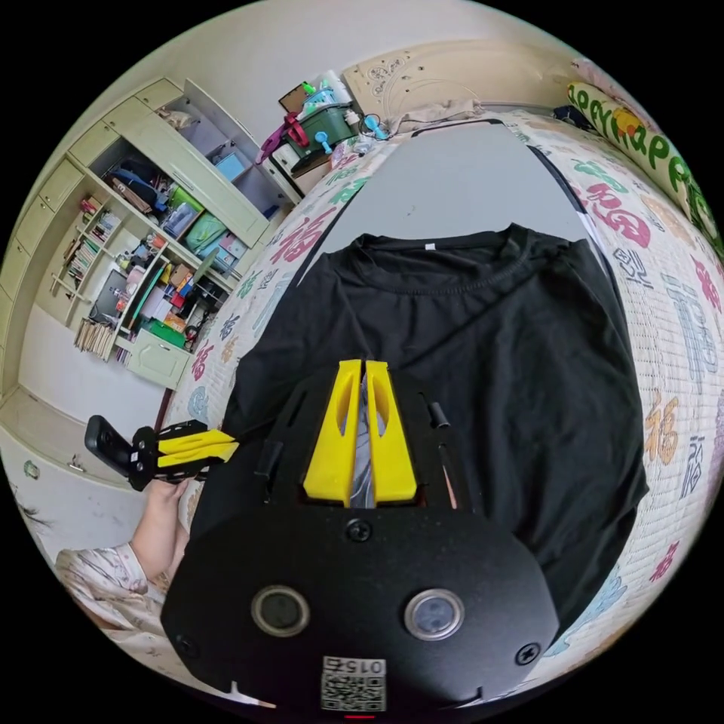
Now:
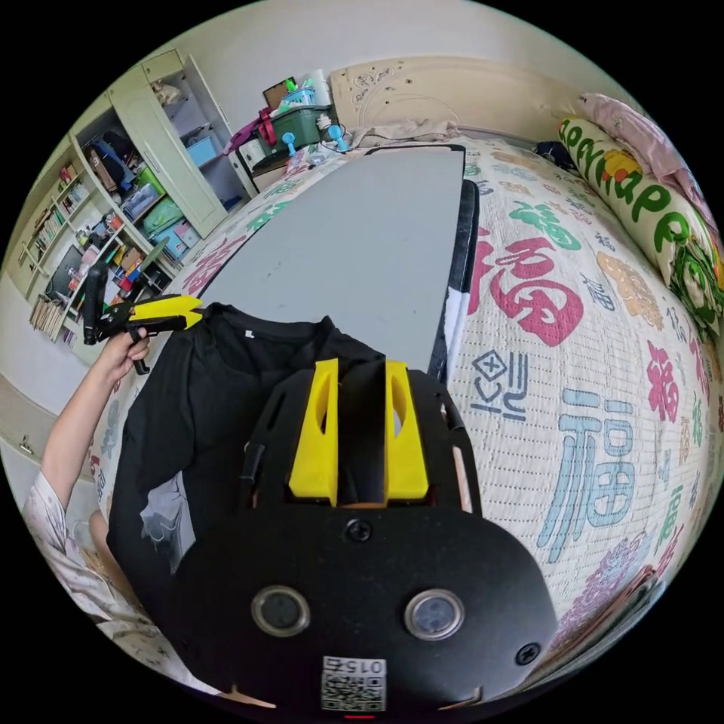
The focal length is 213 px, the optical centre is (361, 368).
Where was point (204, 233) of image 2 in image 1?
[250, 242]
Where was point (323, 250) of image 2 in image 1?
[449, 193]
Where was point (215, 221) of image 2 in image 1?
[258, 229]
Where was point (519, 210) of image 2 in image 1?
[578, 165]
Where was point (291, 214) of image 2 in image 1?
[381, 182]
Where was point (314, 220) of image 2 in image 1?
[415, 180]
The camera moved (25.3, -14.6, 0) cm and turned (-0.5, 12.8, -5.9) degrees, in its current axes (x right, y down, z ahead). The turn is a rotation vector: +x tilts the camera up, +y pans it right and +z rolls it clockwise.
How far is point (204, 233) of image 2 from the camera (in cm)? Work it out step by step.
Match in image 1: (250, 242)
Lens distortion: too large to triangulate
Depth ≈ 212.6 cm
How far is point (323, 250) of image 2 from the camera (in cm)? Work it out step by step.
Match in image 1: (449, 193)
Lens distortion: too large to triangulate
Depth ≈ 43.7 cm
